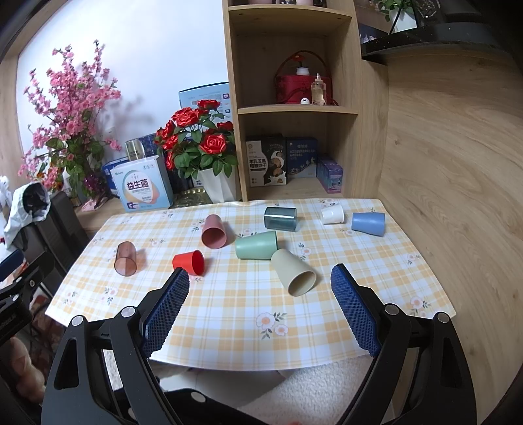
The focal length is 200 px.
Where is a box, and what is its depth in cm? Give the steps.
Pixel: (265, 151)
Opposite edges: (265, 135), (269, 185)
Span in the image = sqrt((269 - 265)^2 + (185 - 135)^2) = 50 px
Real span: about 23.1 cm
Depth = focal length * real span / span in the image = 200 * 23.1 / 50 = 92.4 cm
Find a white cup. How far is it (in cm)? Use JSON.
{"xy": [333, 214], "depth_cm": 60.1}
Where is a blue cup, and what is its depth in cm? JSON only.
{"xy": [371, 223], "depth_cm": 54.0}
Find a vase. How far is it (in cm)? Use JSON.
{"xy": [222, 188], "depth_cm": 73.8}
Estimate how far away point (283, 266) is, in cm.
43.2
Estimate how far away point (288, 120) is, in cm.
90.6
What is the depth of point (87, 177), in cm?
91.4
